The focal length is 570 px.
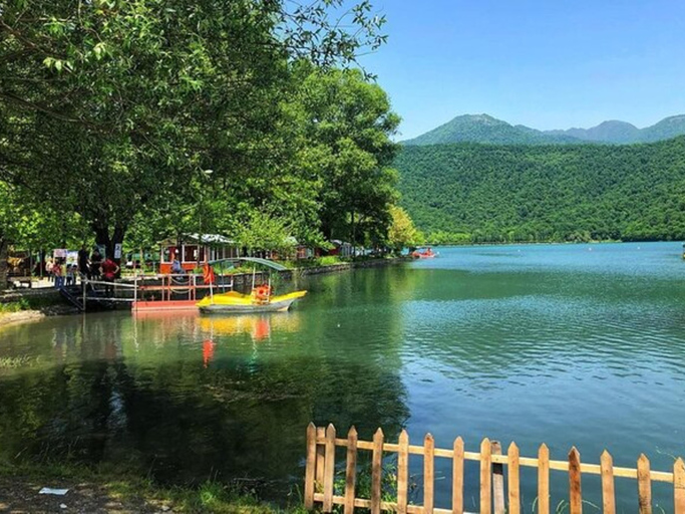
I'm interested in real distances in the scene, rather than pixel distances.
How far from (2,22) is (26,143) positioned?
17.8ft

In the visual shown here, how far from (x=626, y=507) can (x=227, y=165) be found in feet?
30.3

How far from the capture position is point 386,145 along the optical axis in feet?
231

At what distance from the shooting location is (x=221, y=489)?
801 cm

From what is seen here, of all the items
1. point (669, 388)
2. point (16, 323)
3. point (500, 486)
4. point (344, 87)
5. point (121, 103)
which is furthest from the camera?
point (344, 87)

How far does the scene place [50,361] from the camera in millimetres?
18084

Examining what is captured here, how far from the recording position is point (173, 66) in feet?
21.6

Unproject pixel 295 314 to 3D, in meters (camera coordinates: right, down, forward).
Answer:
(-2.41, 2.96, 29.47)

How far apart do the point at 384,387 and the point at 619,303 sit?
23451mm

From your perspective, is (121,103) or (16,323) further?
(16,323)

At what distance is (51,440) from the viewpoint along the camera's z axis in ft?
35.3

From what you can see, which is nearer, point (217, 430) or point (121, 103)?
point (121, 103)

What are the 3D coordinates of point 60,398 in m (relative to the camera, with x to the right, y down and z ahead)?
(-6.67, 3.34, 13.78)

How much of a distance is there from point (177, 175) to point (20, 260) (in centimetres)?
3996

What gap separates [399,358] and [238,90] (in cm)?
1128

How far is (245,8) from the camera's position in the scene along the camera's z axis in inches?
333

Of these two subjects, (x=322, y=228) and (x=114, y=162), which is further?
(x=322, y=228)

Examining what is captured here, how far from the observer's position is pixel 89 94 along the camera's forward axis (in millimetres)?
8304

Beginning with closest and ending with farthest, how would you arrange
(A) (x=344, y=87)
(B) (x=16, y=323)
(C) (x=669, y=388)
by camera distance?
(C) (x=669, y=388)
(B) (x=16, y=323)
(A) (x=344, y=87)

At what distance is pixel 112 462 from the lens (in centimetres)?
968

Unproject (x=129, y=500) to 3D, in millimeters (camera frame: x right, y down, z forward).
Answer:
(-2678, 3067, 7311)

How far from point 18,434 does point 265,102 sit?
7888 millimetres

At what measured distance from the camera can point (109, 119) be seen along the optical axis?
8177 millimetres
